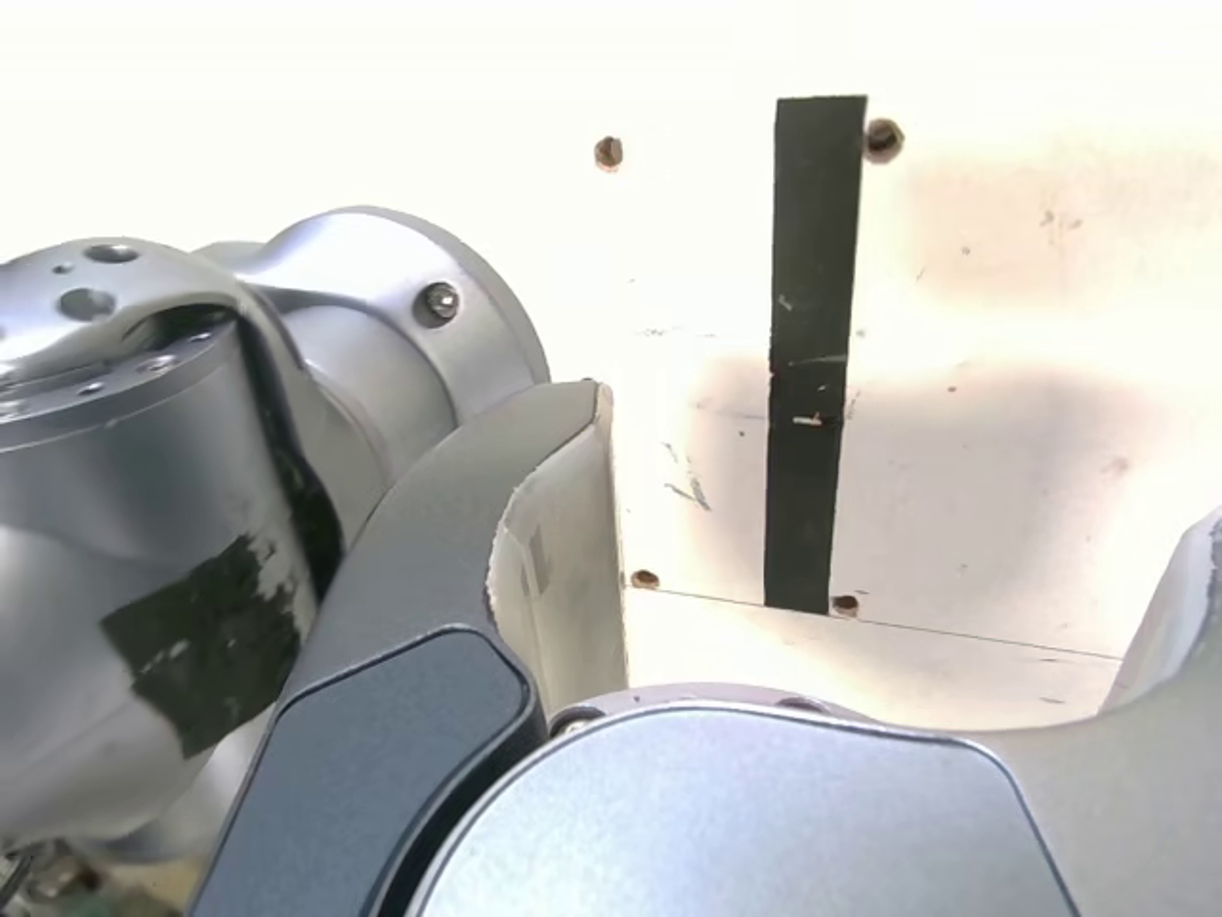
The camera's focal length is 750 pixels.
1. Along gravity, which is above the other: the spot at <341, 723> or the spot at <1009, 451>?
the spot at <341, 723>
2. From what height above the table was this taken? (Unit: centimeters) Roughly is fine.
roughly 19cm
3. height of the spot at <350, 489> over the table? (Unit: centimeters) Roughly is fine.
roughly 7cm
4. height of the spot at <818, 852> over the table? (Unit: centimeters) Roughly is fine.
roughly 16cm
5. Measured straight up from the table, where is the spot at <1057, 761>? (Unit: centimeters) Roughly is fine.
roughly 15cm
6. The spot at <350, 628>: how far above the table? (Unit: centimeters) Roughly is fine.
roughly 14cm
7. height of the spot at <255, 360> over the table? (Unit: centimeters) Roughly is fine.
roughly 8cm
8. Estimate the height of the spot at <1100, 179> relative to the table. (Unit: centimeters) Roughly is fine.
roughly 0cm
